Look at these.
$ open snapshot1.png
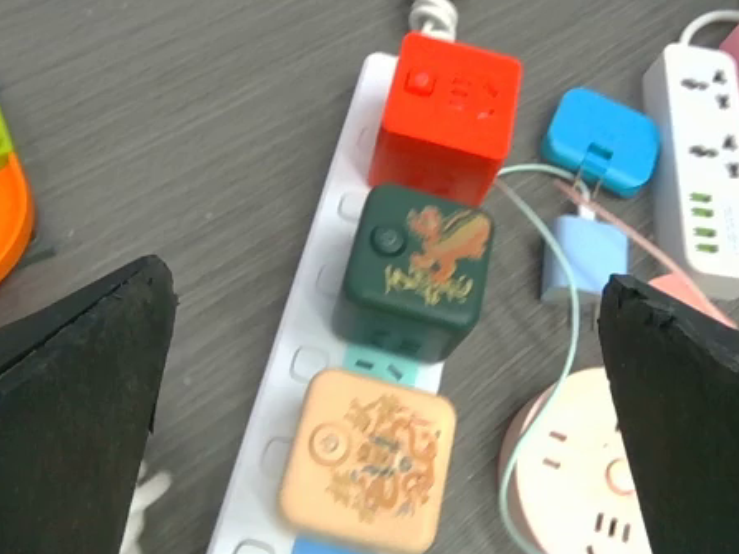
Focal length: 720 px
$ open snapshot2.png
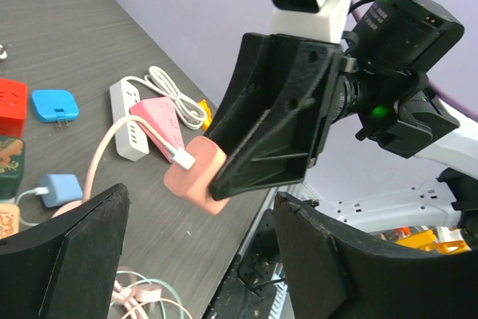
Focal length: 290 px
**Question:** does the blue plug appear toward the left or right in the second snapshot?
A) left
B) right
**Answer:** A

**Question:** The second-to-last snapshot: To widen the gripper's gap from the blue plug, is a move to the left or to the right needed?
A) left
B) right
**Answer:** A

